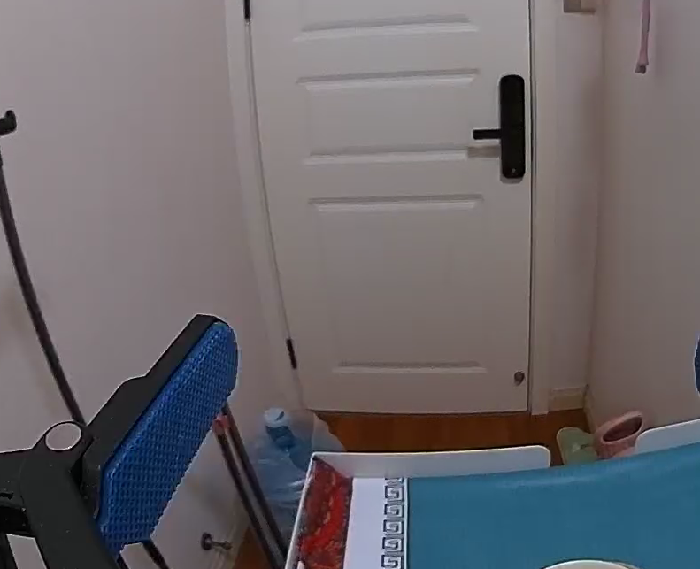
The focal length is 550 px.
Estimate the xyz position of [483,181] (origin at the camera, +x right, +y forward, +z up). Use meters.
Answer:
(0.291, 1.148, 0.223)

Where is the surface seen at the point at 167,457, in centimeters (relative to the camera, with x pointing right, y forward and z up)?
(-3.3, 8.9, -3.1)

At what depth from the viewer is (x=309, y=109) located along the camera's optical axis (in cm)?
111.2

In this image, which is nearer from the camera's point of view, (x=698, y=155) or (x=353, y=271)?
(x=698, y=155)

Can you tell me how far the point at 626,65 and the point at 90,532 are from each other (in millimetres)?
1068

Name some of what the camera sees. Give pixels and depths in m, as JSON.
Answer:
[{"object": "white panelled door", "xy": [394, 66], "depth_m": 1.055}]

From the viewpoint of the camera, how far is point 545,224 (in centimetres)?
118.0

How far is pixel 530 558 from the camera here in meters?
0.429

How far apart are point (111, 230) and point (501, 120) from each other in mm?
802

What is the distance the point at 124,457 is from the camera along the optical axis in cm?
7.7

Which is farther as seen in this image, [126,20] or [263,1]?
[263,1]

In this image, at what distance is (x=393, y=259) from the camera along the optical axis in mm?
1250

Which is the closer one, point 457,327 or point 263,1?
point 263,1

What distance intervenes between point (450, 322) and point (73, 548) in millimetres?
1286

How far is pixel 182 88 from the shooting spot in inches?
35.11

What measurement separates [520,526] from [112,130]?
0.702 meters

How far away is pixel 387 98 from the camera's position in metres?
1.087

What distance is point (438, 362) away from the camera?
1370 mm
